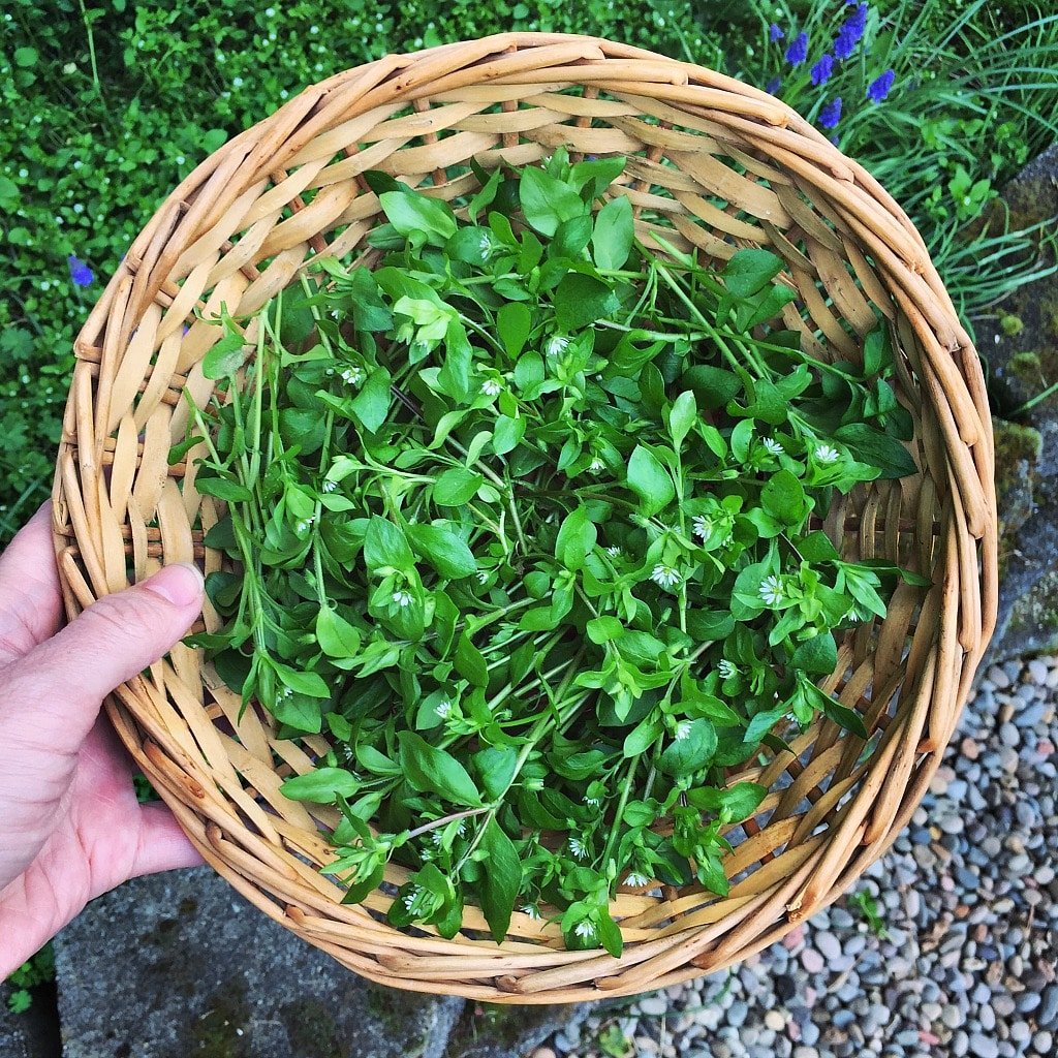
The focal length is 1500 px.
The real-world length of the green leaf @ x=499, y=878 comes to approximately 34 millimetres.
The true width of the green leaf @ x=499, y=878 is 11 millimetres.
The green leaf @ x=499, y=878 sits 415 millimetres from the camera.
